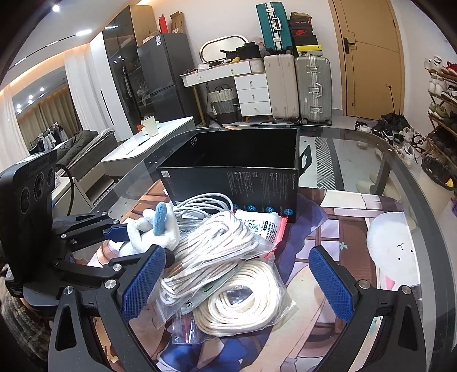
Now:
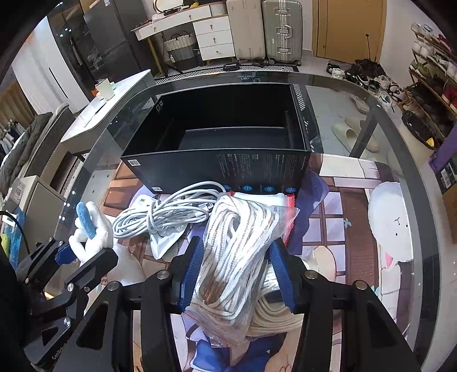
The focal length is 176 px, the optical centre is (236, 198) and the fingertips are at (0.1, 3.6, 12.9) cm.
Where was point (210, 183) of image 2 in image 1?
[219, 195]
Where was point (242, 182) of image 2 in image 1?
[247, 202]
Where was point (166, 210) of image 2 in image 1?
[179, 210]
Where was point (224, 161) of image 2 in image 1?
[232, 178]
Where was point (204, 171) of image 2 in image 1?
[217, 188]
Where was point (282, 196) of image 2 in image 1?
[275, 215]
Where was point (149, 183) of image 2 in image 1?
[174, 196]
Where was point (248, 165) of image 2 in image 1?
[250, 183]
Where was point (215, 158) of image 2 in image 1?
[225, 176]
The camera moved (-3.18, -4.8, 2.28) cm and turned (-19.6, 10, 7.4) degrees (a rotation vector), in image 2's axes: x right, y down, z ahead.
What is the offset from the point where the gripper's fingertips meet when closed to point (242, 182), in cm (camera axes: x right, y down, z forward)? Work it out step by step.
Same point in image 1: (247, 202)
Lens distortion: small
Without the rotation = (247, 202) rotated by (19.6, -10, -7.4) degrees = (212, 140)
Parallax in y = 140 - 182 = -42 px
Pixels from centre = 140 - 198 = -58 px
Depth = (focal length * move down - pixels from centre * move ahead) / parallax = (176 * (-4.8) - (-58) * 2.28) / (-42) = (-844.8 - (-132.24)) / (-42) = -712.56 / (-42) = 17.0 cm
Right of the camera = (x - centre x) * depth / focal length = (242 - 236) * 17.0 / 176 = 0.6 cm
Down from the camera = (y - centre y) * depth / focal length = (182 - 198) * 17.0 / 176 = -1.5 cm
From the fingertips = (right, down, depth) - fingertips = (0.6, -1.5, 17.0) - (0.1, 3.6, 12.9) = (0.5, -5.1, 4.1) cm
Between the fingers? no
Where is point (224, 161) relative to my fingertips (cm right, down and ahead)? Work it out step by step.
Same point in image 1: (232, 178)
Lens distortion: small
Without the rotation = (232, 178) rotated by (19.6, -10, -7.4) degrees = (191, 114)
Parallax in y = 114 - 161 = -47 px
Pixels from centre = 114 - 198 = -84 px
Depth = (focal length * move down - pixels from centre * move ahead) / parallax = (176 * (-4.8) - (-84) * 2.28) / (-47) = (-844.8 - (-191.52)) / (-47) = -653.28 / (-47) = 13.9 cm
Right of the camera = (x - centre x) * depth / focal length = (224 - 236) * 13.9 / 176 = -0.9 cm
Down from the camera = (y - centre y) * depth / focal length = (161 - 198) * 13.9 / 176 = -2.9 cm
From the fingertips = (right, down, depth) - fingertips = (-0.9, -2.9, 13.9) - (0.1, 3.6, 12.9) = (-1.0, -6.5, 1.0) cm
Between the fingers? no
